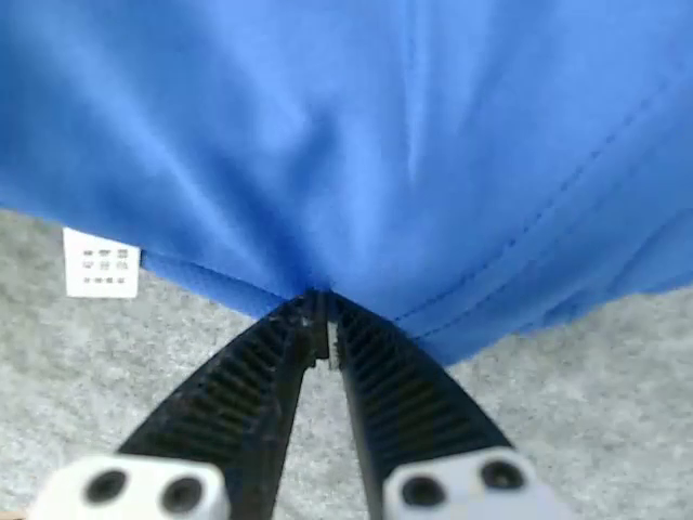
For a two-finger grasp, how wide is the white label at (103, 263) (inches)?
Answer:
0.8 inches
